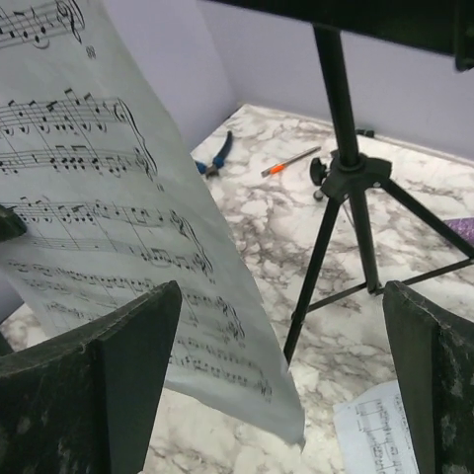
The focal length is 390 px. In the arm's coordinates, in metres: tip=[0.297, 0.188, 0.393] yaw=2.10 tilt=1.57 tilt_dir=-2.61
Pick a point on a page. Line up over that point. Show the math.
Page: at (81, 152)
Going straight down, the gripper lands at: (368, 468)
Error right in the picture: about -0.062 m
Error up in the picture: about 0.035 m
Picture right, in the arm's axes = (cos(yaw), sin(yaw)) = (cos(2.10), sin(2.10)) = (-0.505, 0.863)
Picture up, in the arm's axes = (-sin(yaw), cos(yaw)) = (-0.863, -0.505)
Move = error right * picture right + error up * picture up = -0.062 * (-0.505, 0.863) + 0.035 * (-0.863, -0.505) = (0.001, -0.071) m
Goal = tip + move = (0.297, 0.188) + (0.001, -0.071) = (0.298, 0.117) m
Distance to move = sqrt(0.001^2 + (-0.071)^2) = 0.071 m
Lined up to begin with (within 0.02 m)? 0.071 >= 0.02, so no
